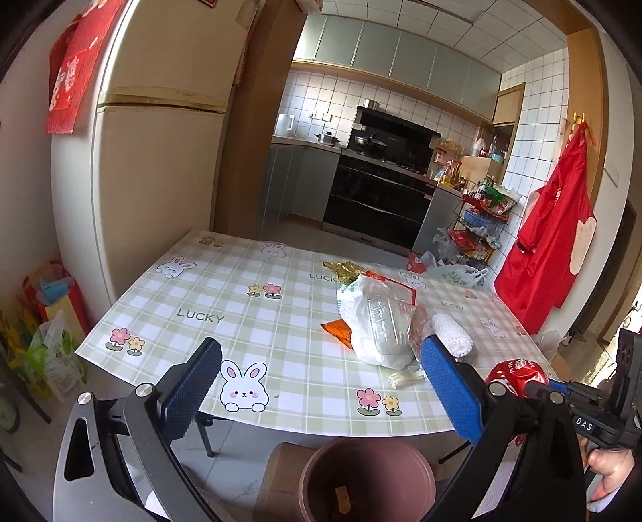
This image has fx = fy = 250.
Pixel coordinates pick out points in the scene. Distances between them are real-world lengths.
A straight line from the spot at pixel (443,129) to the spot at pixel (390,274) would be 239.7 centimetres long.
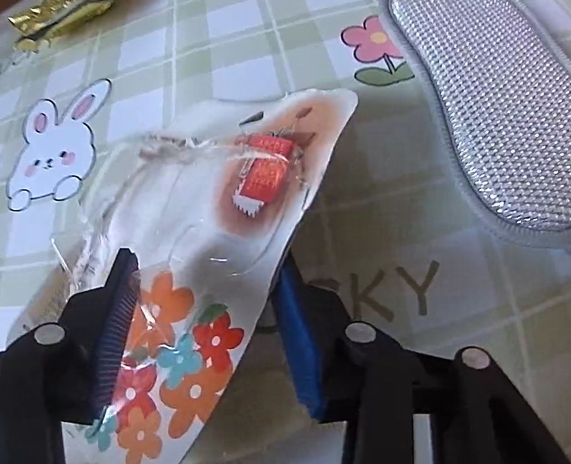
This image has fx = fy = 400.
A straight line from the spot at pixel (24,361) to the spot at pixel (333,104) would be 12.6 centimetres long.
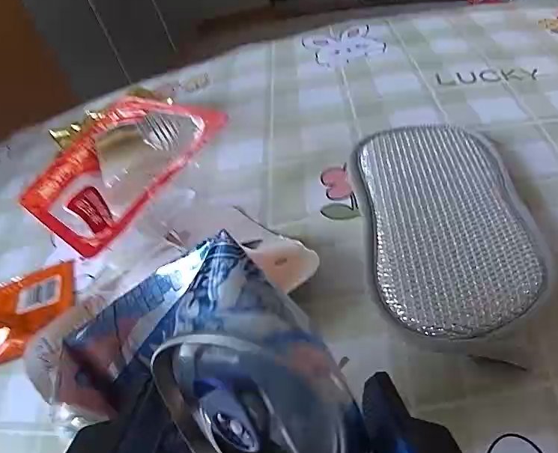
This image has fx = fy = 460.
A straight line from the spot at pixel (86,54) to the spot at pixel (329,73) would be 107.7 centimetres long.
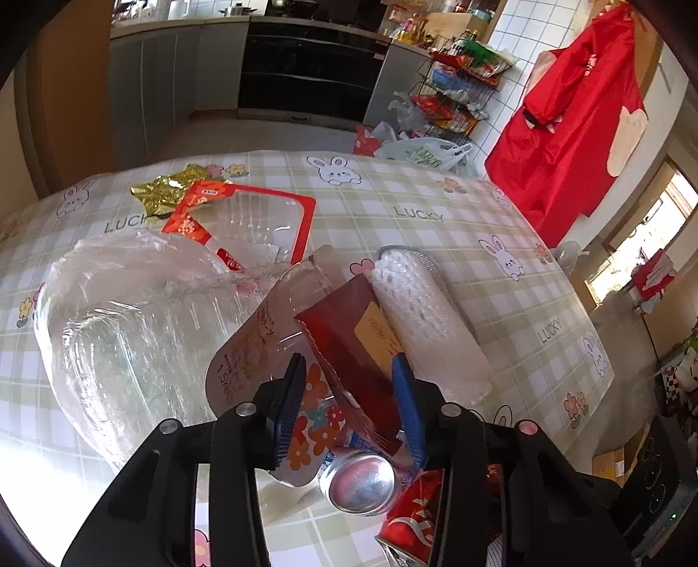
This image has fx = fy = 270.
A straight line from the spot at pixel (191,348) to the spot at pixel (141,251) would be 7.1 centimetres long.
